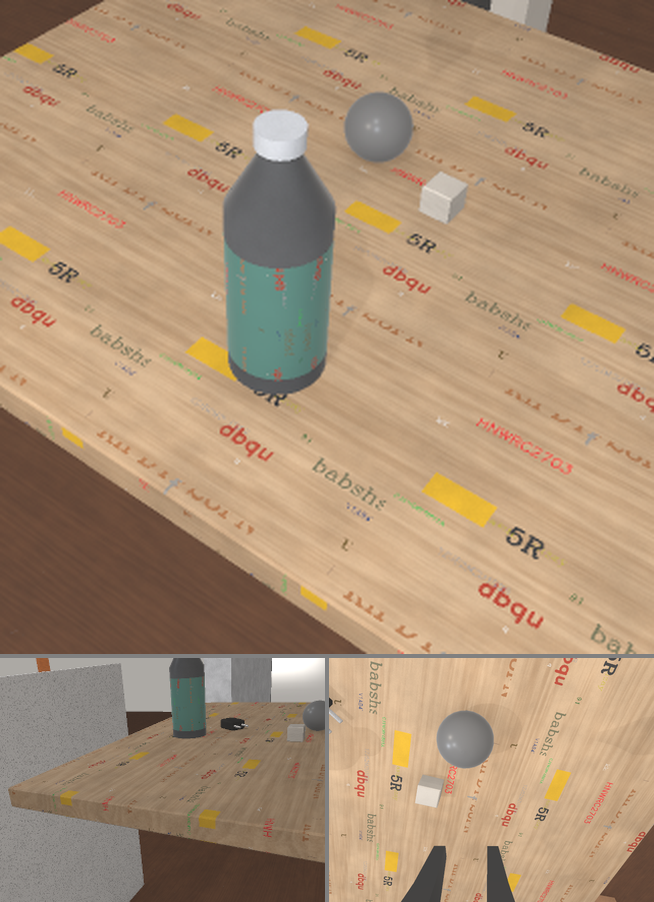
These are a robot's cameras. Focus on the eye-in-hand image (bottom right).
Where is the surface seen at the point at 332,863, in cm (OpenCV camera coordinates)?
(-24.0, 12.6, 38.4)

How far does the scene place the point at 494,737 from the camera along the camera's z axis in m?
0.282

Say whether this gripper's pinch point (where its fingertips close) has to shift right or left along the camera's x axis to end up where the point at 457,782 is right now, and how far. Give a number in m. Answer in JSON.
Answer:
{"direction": "left", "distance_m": 0.028}

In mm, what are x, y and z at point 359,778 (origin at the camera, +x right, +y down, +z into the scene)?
(-160, -2, 309)

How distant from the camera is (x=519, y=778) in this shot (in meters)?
0.308

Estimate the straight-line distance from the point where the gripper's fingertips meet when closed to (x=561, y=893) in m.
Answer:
0.351

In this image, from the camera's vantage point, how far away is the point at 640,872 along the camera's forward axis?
5.083 feet

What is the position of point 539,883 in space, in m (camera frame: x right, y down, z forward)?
(0.077, 0.166, 0.409)

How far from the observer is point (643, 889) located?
163.1cm

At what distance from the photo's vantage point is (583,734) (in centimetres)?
28.0

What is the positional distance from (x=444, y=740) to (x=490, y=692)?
7.2cm

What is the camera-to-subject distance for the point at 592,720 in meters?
0.271

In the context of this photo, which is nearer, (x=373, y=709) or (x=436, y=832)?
(x=373, y=709)

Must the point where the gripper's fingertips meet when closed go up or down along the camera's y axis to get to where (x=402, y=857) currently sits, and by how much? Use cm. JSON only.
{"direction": "down", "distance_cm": 7.9}

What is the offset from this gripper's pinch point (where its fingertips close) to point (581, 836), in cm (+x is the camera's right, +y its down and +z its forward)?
(13.9, 4.1, 22.2)

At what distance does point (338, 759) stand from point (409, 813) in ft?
0.346

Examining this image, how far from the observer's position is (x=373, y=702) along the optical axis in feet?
0.859

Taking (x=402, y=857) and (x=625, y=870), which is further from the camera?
(x=625, y=870)

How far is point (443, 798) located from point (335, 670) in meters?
0.176

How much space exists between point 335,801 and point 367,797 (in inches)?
1.72

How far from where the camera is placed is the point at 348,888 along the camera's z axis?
16.32 inches

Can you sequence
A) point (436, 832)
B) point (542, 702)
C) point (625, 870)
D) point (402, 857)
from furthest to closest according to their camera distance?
point (625, 870) → point (402, 857) → point (436, 832) → point (542, 702)

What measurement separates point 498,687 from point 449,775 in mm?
116

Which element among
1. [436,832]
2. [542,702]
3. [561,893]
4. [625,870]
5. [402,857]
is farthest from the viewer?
[625,870]

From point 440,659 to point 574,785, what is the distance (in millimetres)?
206

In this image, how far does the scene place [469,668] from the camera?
0.245 meters

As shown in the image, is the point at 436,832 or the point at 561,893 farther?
the point at 561,893
